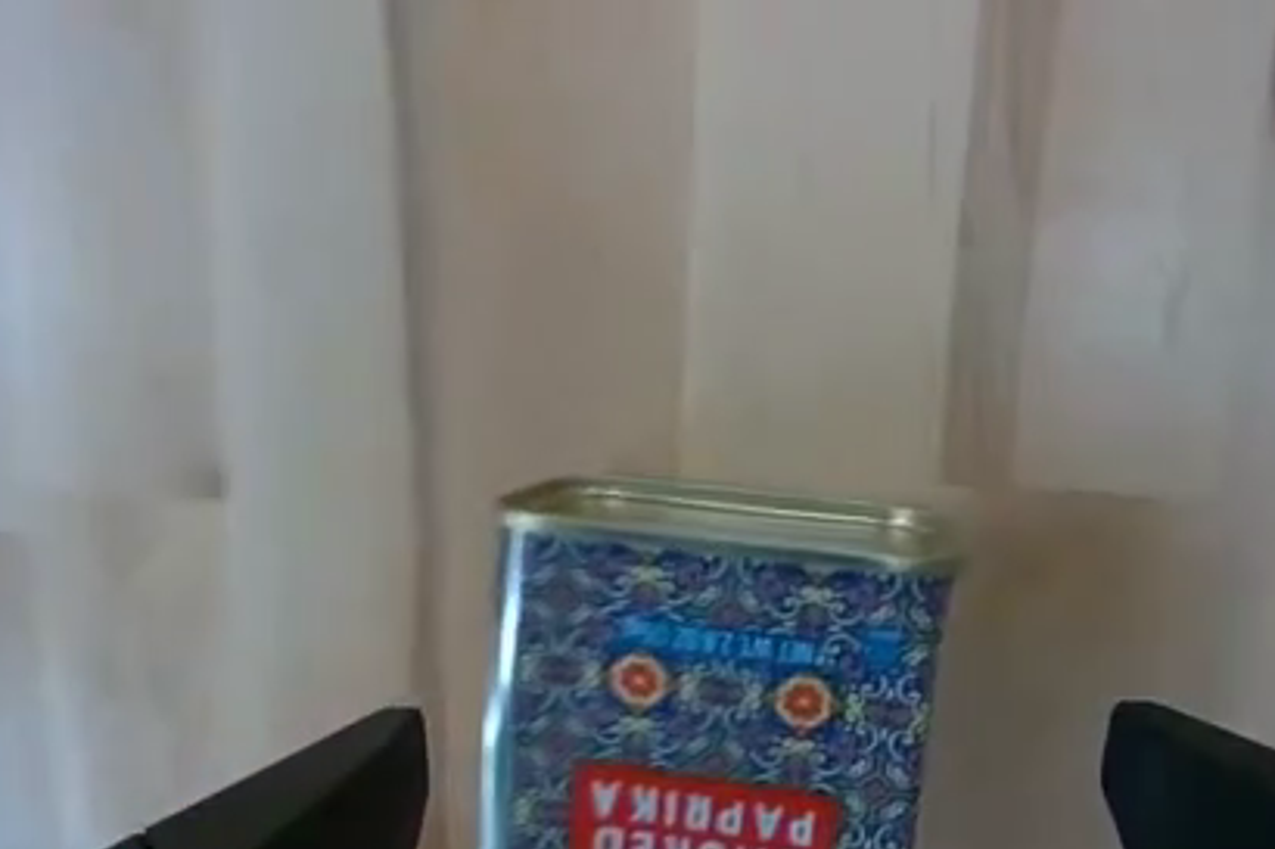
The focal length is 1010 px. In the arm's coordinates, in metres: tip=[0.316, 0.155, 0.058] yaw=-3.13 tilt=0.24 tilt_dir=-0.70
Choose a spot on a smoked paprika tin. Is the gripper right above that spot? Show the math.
Smoked paprika tin: at (713, 782)
Where the gripper would land: (788, 679)
Offset right in the image ≈ -0.010 m
Offset up in the image ≈ -0.016 m
Image right, in the arm's axes = (cos(yaw), sin(yaw)) = (cos(-3.13), sin(-3.13)) = (-1.000, -0.012)
Image up, in the arm's axes = (-sin(yaw), cos(yaw)) = (0.012, -1.000)
Move = offset right · image right + offset up · image up = -0.010 · (-1.000, -0.012) + (-0.016) · (0.012, -1.000) = (0.010, 0.016) m
Target = tip + move = (0.316, 0.155) + (0.010, 0.016) = (0.326, 0.171) m
Length of the move = √(0.010² + 0.016²) = 0.019 m
Lined up (within 0.02 m)? 0.019 < 0.02, so yes
